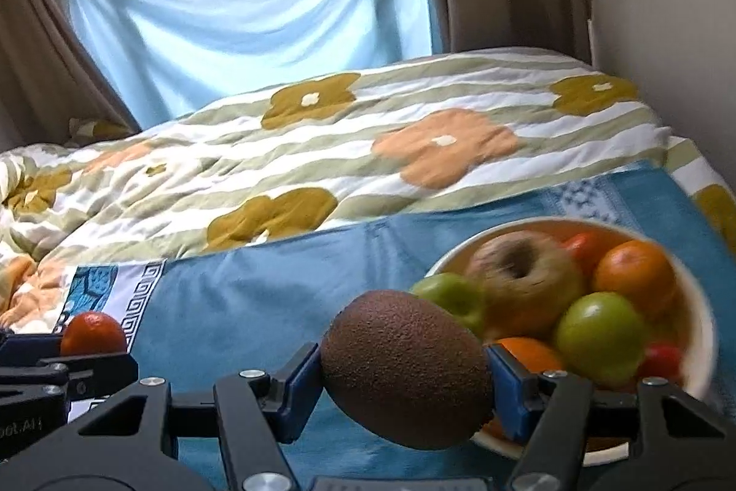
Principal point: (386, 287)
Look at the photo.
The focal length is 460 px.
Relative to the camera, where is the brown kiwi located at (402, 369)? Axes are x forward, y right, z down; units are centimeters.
(12.1, 0.1, 3.4)
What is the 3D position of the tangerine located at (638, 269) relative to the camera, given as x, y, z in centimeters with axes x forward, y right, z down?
(27.1, 15.6, 1.7)
